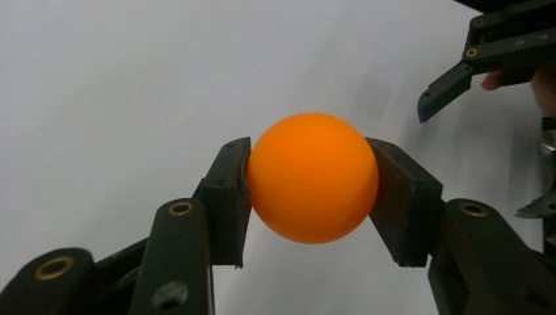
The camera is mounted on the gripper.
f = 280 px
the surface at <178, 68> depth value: 22.2 cm
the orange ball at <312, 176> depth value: 8.0 cm
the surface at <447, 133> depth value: 23.9 cm
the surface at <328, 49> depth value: 25.8 cm
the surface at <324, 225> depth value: 8.3 cm
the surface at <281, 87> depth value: 23.2 cm
